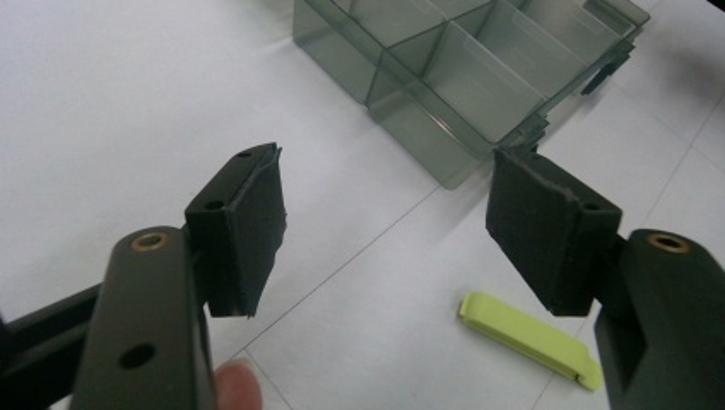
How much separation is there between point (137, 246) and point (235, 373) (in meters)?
0.056

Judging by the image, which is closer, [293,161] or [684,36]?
[293,161]

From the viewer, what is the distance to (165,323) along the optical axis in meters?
0.055

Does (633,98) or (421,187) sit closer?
(421,187)

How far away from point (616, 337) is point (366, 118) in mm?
152

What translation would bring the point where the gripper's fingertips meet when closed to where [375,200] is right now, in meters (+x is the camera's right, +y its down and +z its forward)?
(0.001, 0.003, 0.066)

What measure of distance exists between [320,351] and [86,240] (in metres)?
0.095

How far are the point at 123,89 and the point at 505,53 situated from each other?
0.668ft

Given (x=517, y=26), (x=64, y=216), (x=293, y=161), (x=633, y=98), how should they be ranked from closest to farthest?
(x=64, y=216)
(x=293, y=161)
(x=517, y=26)
(x=633, y=98)

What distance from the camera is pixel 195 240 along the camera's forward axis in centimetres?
7.6

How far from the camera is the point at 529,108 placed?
0.175m

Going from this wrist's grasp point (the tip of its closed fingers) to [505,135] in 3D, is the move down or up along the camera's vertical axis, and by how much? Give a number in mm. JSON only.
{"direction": "up", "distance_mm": 24}

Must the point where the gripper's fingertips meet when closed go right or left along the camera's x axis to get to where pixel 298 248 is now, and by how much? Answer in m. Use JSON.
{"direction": "left", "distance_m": 0.031}

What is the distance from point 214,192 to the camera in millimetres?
81

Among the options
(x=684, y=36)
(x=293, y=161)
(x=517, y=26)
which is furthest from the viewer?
(x=684, y=36)

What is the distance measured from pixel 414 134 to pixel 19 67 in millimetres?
176

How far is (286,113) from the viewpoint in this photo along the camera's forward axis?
7.26 inches

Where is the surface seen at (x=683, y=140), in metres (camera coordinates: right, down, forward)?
(0.229, -0.046, 0.263)

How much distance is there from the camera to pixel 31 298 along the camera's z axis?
0.122m

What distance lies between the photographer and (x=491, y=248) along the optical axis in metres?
0.177

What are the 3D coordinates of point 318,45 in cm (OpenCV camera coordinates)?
(-2.3, -8.4, 19.4)

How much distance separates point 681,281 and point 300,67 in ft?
0.614

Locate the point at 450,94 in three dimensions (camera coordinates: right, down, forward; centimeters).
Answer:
(4.9, -6.1, 20.6)

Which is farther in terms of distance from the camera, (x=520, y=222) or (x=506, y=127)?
(x=506, y=127)

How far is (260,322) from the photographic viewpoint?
136 millimetres

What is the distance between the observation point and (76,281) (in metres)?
0.127

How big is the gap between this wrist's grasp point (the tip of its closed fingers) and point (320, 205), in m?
0.062
